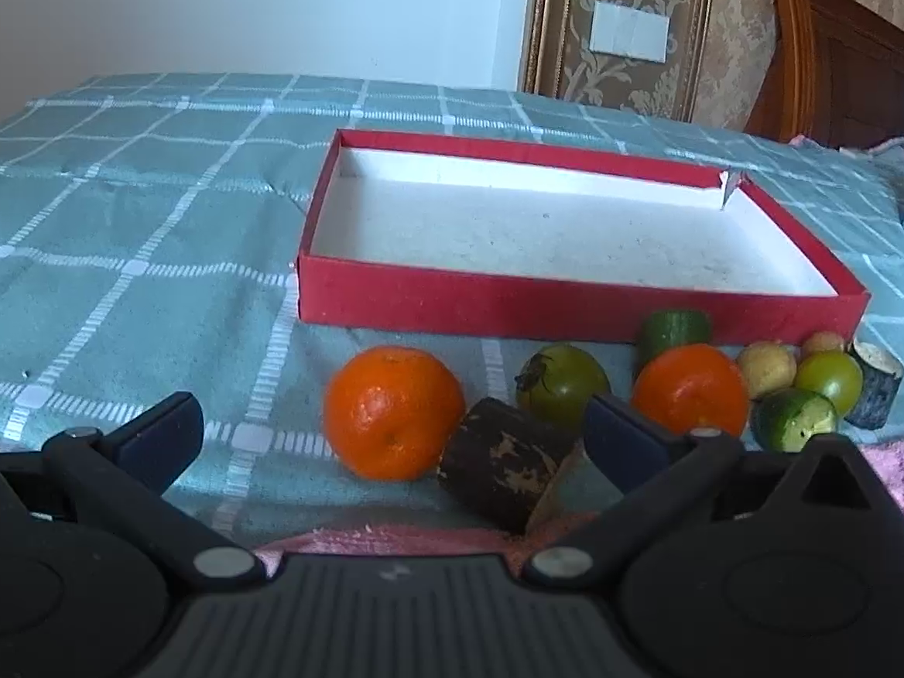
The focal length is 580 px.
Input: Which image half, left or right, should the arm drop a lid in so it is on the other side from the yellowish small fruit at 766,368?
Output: left
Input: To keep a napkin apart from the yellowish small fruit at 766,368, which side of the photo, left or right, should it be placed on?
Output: left
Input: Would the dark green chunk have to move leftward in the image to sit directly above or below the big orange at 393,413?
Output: yes
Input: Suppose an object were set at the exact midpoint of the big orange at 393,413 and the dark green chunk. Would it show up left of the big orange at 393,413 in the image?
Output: no
